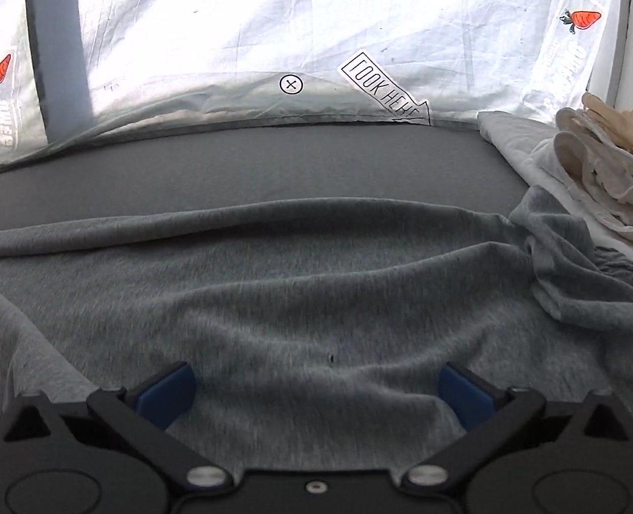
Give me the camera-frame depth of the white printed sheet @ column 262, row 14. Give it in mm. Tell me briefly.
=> Depth: 388 millimeters.
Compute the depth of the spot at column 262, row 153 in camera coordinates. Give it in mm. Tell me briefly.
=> Depth: 368 millimeters.
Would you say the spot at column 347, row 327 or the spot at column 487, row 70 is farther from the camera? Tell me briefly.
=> The more distant is the spot at column 487, row 70.
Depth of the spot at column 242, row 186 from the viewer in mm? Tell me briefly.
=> It's 305 millimeters away.
